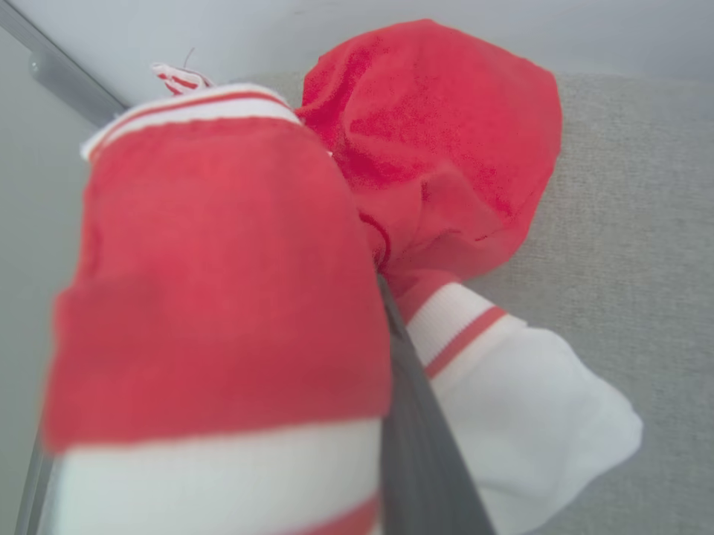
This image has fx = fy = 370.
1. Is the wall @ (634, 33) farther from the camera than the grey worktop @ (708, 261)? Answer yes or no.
Yes
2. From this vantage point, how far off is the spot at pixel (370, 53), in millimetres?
184 mm
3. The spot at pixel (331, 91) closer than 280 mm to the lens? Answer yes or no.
Yes
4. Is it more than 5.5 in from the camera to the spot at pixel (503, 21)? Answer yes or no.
Yes
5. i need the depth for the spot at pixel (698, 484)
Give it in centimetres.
14.2 cm
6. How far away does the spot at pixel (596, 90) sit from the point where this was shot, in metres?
0.211 m
